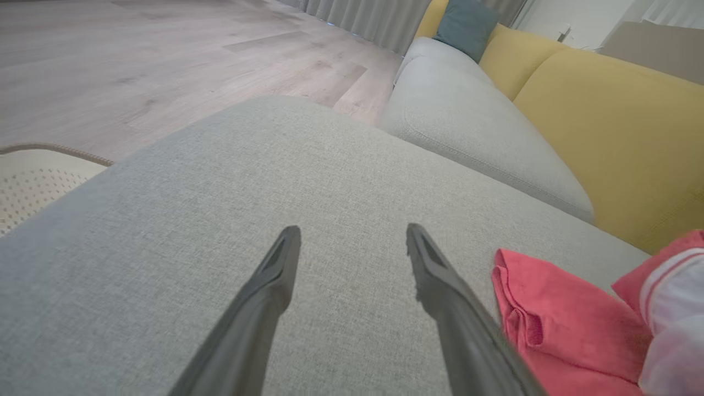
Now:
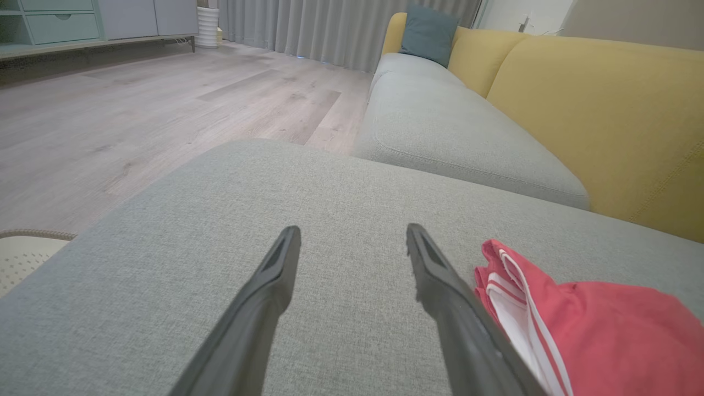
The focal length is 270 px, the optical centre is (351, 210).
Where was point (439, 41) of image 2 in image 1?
[476, 35]
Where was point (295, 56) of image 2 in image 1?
[325, 22]
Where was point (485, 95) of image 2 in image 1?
[512, 99]
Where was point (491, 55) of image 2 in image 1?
[526, 59]
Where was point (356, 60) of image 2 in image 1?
[387, 38]
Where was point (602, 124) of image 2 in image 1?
[622, 148]
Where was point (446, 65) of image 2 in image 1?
[478, 60]
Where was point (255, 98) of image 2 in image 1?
[281, 58]
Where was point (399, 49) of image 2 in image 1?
[434, 35]
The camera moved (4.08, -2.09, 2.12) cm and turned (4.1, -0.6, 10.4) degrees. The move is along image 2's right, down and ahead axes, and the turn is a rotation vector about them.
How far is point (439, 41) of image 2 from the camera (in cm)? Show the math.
In image 1: (476, 35)
Lens distortion: small
Corrected for the turn = (476, 35) rotated by (-4.1, 0.6, -10.4) degrees = (443, 42)
Shift in x = 443 - 439 = 4 px, too small to triangulate
Depth ~ 233.8 cm
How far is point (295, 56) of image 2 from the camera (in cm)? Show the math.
In image 1: (325, 22)
Lens distortion: small
Corrected for the turn = (325, 22) rotated by (-4.1, 0.6, -10.4) degrees = (299, 57)
Shift in x = 299 - 295 = 4 px, too small to triangulate
Depth ~ 334.0 cm
